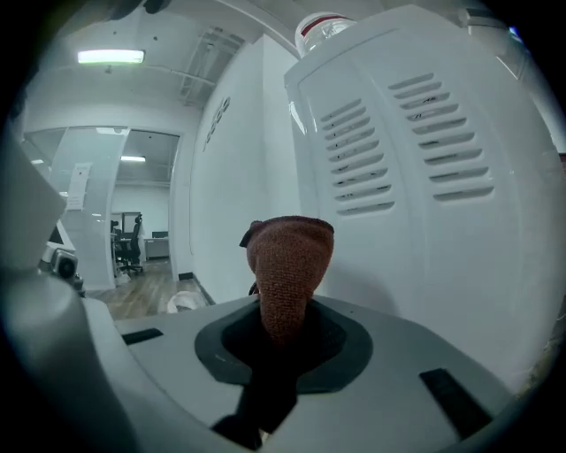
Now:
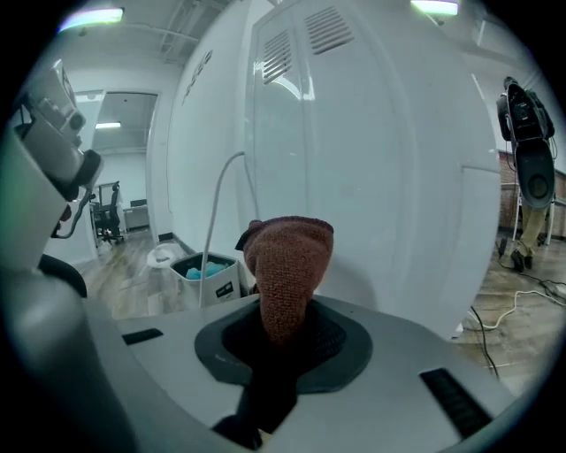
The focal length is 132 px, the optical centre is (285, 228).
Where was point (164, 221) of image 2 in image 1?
[185, 260]
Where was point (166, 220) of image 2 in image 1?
[187, 260]
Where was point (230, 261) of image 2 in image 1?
hidden
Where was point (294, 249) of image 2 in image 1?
on the gripper
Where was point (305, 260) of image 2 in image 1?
on the gripper
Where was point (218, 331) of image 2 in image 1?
on the gripper
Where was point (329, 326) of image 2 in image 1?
on the gripper
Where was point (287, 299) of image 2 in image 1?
on the gripper
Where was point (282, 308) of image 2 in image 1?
on the gripper
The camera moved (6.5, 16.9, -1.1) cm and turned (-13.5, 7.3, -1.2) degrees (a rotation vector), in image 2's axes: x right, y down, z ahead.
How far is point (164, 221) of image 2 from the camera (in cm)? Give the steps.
In image 1: (185, 260)
Lens distortion: too large to triangulate
Estimated depth ≈ 145.0 cm
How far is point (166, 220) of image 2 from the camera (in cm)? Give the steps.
In image 1: (187, 260)
Lens distortion: too large to triangulate
Estimated depth ≈ 146.3 cm
